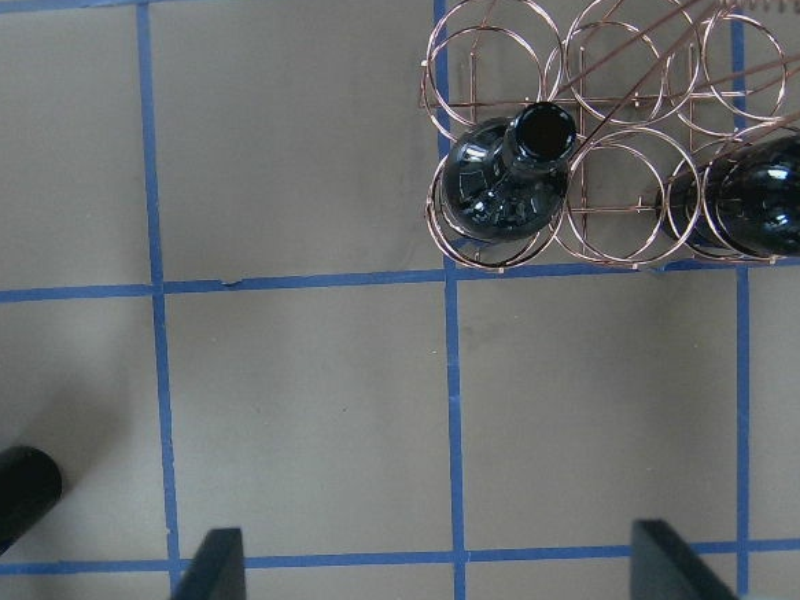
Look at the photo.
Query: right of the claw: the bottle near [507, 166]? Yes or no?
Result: Yes
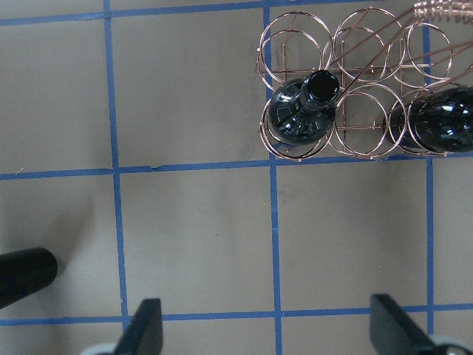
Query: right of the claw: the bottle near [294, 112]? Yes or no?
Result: Yes
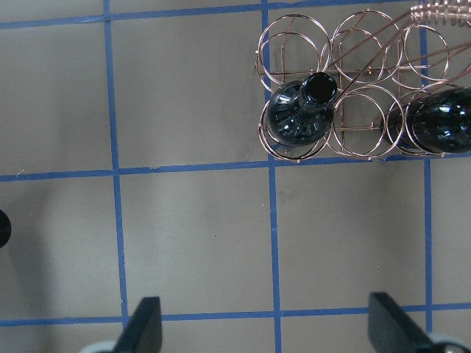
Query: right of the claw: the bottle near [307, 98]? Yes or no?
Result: Yes
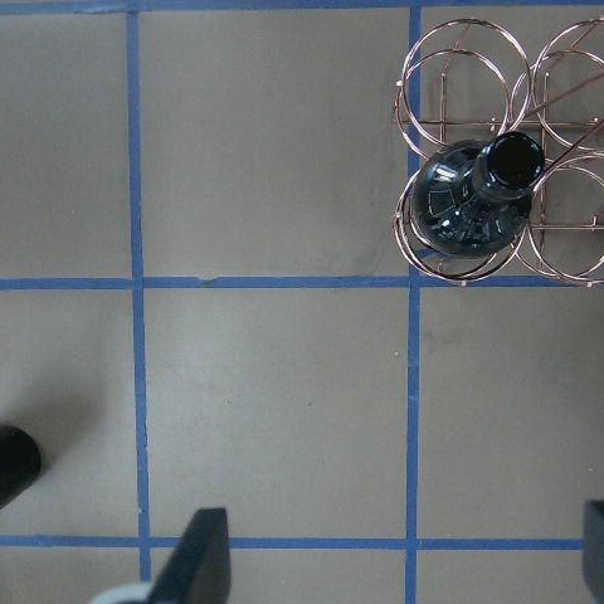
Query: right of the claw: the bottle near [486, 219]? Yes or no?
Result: Yes
